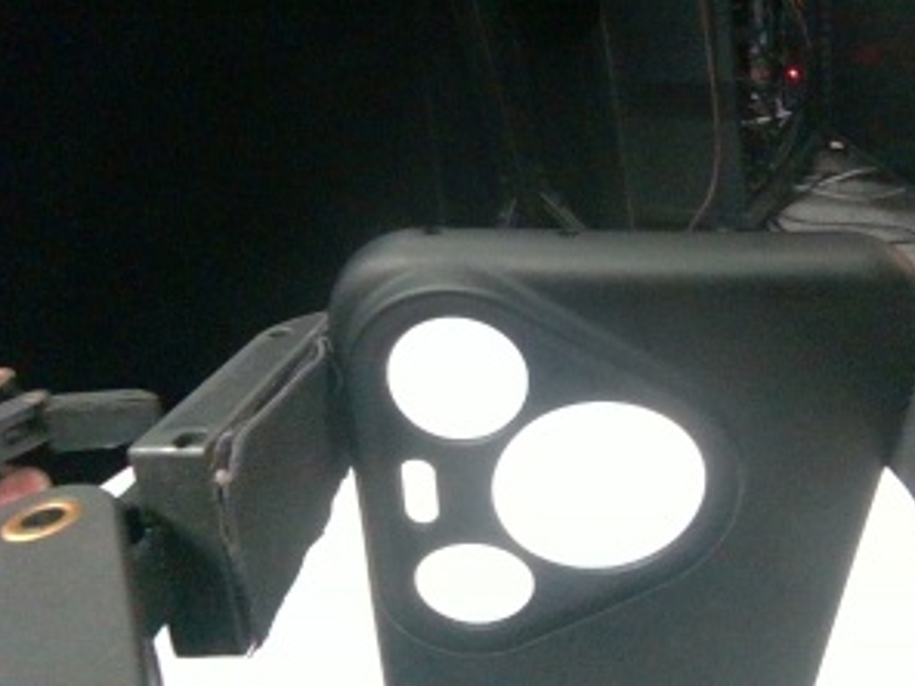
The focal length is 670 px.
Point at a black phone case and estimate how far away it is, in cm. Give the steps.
Location: (622, 468)
Endpoints: (353, 458), (885, 458)
Size in the image = 885 - 353 = 532 px
Real size: about 7.1 cm
Depth = focal length * real size / size in the image = 670 * 7.1 / 532 = 8.9 cm
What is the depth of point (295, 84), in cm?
118.9
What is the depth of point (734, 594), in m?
0.095
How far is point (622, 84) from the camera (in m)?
1.501
